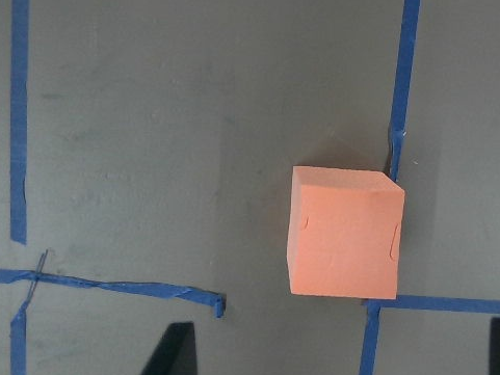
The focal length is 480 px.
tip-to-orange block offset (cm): right: 1 / up: 2 / forward: 10
